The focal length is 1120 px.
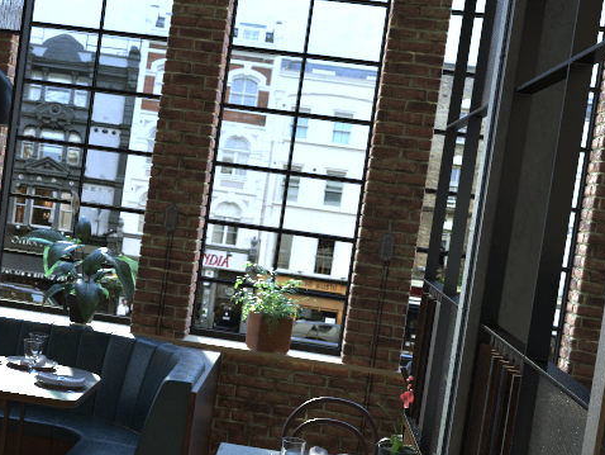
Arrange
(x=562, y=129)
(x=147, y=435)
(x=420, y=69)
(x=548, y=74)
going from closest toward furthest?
(x=562, y=129)
(x=548, y=74)
(x=147, y=435)
(x=420, y=69)

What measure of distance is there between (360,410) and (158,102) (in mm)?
2740

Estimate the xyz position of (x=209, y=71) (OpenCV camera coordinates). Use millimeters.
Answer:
(-528, -874, 6257)

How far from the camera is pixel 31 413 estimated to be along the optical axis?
5854mm

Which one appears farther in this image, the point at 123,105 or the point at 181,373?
the point at 123,105

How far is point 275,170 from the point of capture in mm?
6525

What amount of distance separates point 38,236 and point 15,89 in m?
3.08

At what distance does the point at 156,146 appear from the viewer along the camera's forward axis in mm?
6273

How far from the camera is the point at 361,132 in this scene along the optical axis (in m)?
6.55

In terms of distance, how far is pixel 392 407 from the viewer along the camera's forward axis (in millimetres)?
6292

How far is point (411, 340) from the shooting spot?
657 centimetres

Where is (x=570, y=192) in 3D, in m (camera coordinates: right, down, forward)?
(0.58, -0.08, 2.54)

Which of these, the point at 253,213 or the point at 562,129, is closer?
the point at 562,129

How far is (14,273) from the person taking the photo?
6594mm

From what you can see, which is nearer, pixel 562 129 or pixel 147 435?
pixel 562 129

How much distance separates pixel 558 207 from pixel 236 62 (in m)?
4.22

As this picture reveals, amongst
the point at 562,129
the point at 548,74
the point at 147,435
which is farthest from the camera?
the point at 147,435

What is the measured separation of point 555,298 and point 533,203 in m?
0.75

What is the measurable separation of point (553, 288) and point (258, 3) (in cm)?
432

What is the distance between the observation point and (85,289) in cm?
608

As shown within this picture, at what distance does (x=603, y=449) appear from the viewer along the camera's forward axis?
1.84 metres

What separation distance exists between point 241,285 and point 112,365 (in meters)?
0.94

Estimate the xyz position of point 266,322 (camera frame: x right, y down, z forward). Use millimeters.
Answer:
(-203, 529, 6220)
